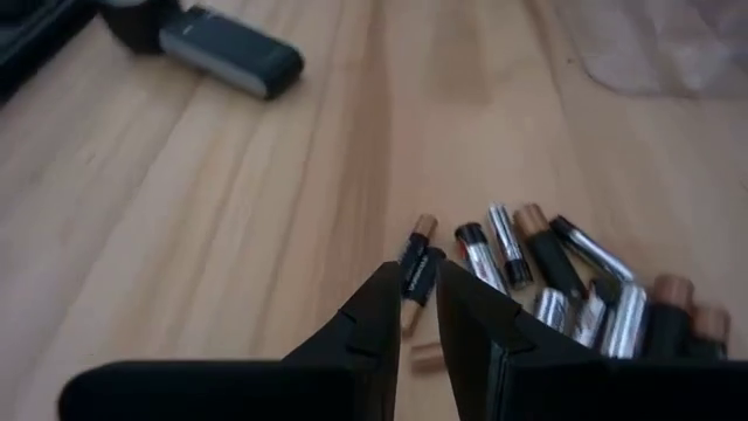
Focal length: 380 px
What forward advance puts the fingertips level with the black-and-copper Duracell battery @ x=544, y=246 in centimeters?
6.4
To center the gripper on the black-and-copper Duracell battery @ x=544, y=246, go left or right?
right
